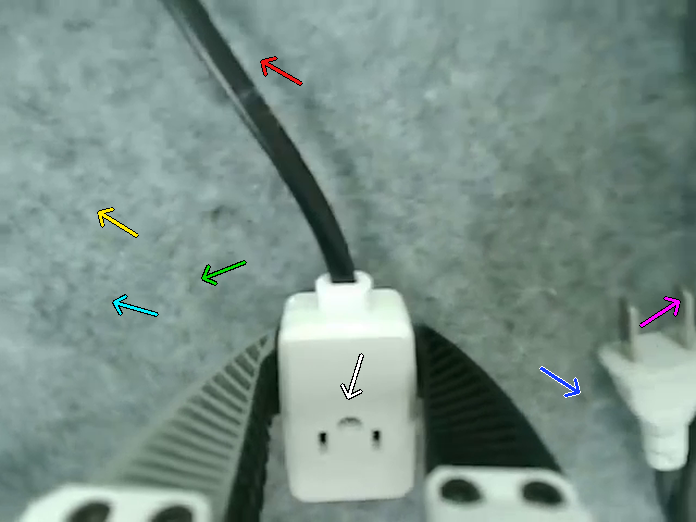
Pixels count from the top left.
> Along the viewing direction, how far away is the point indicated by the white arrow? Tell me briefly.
Depth: 10 centimetres.
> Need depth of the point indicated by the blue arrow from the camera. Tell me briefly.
Close to 13 centimetres.
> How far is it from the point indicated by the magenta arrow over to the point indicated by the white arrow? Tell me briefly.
Estimated: 9 centimetres.
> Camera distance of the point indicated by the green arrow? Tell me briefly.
The camera is 11 centimetres from the point indicated by the green arrow.
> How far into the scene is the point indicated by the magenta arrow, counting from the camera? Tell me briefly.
Somewhere near 12 centimetres.
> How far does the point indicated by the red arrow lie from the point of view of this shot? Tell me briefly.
Around 9 centimetres.
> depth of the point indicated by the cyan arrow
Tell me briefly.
It's about 11 centimetres away.
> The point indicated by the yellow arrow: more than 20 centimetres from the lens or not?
no
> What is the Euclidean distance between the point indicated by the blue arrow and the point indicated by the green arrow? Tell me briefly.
Close to 10 centimetres.
